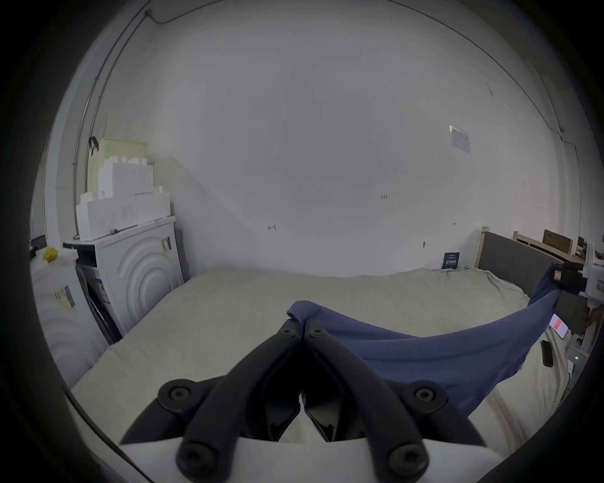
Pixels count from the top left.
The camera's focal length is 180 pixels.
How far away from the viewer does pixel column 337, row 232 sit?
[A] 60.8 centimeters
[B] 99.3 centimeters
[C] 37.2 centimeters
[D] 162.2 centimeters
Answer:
B
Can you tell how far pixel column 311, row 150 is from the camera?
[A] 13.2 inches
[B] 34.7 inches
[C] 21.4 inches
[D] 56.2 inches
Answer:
B
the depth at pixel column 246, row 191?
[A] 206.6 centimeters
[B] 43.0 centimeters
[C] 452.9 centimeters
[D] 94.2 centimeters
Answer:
D
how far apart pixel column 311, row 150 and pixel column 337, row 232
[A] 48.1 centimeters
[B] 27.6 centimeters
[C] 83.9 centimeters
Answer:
A
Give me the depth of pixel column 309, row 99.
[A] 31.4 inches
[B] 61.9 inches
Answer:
A
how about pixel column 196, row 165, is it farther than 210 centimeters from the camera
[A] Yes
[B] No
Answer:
B
